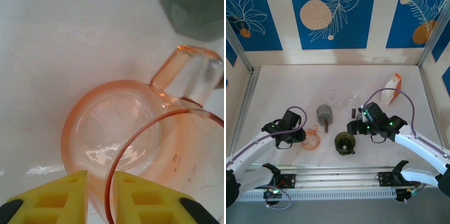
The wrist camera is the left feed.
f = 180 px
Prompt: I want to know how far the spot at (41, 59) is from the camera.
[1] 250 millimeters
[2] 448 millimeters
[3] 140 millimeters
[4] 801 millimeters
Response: [3]

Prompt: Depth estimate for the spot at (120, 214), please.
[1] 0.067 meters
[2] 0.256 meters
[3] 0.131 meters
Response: [1]

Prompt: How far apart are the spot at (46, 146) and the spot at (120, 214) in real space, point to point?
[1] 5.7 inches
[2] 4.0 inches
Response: [2]

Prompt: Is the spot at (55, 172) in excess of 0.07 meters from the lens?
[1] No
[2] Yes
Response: [2]

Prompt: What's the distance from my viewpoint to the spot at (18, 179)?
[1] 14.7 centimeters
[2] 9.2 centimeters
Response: [1]

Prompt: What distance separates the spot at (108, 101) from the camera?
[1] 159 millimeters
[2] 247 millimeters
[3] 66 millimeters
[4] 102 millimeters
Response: [1]

